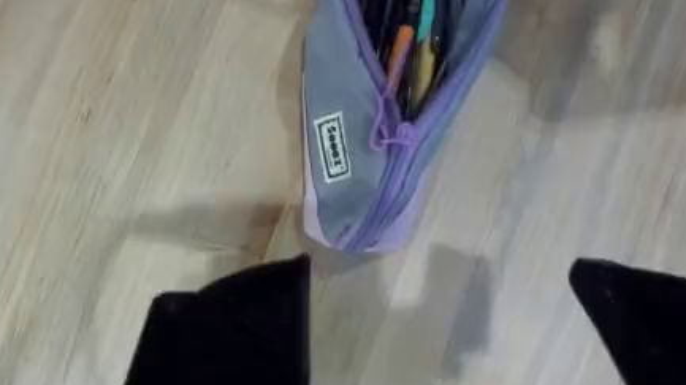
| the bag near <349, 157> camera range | 13.4 in |
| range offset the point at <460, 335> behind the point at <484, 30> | 2.6 in |
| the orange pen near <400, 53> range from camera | 13.6 in |
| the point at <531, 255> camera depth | 16.1 in |
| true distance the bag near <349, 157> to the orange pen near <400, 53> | 2.7 in |
